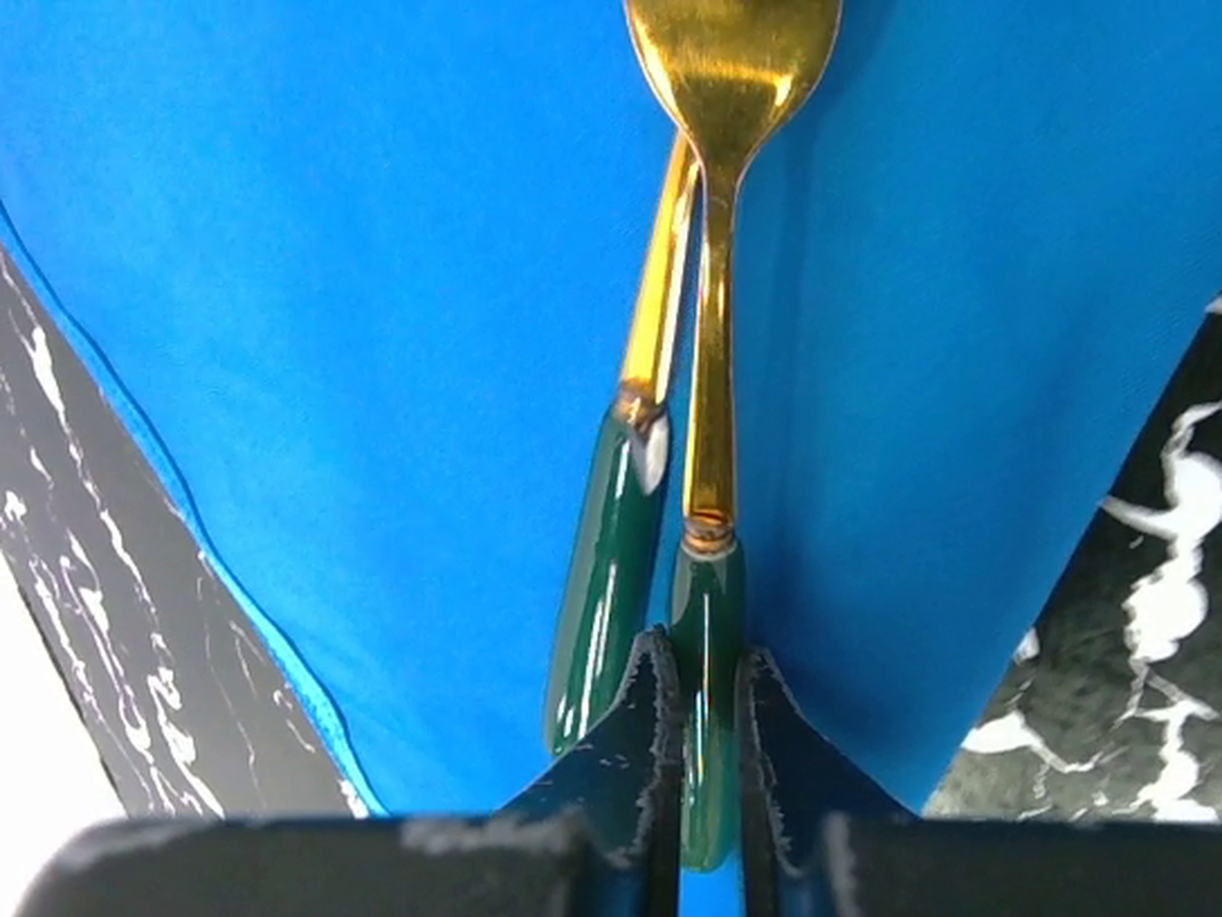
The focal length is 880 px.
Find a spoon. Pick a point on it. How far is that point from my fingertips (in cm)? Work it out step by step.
Where the fingertips would meet: at (715, 664), depth: about 14.9 cm
Spoon: at (614, 551), depth: about 14.0 cm
Ahead = object depth - fingertip depth = 14.0 - 14.9 = -0.9 cm
Right of the fingertips: about -1.6 cm
Down from the fingertips: about -1.9 cm
Distance = sqrt(ahead^2 + right^2 + down^2) = sqrt((-0.9)^2 + (-1.6)^2 + (-1.9)^2) = 2.6 cm
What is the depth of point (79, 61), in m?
0.180
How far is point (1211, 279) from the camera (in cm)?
9.0
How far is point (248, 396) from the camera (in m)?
0.201
